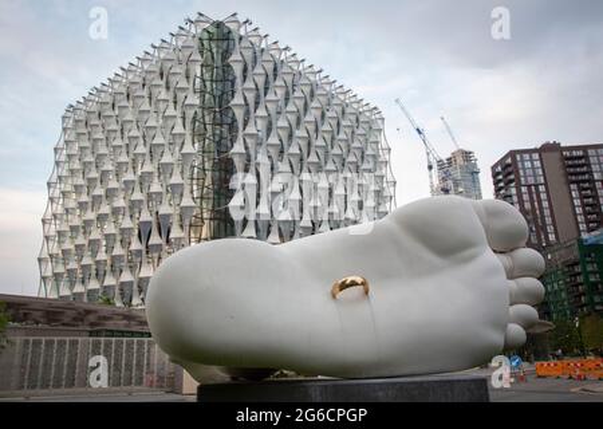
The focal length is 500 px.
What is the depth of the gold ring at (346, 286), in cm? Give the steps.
Edge pixels: (331, 289), (368, 285)
True size ≈ 34.9 cm
Size in pixels = √((368 - 331)² + (289 - 285)²) = 37 px
Depth = focal length · true size / size in pixels = 500 · 34.9 / 37 = 471.6 cm
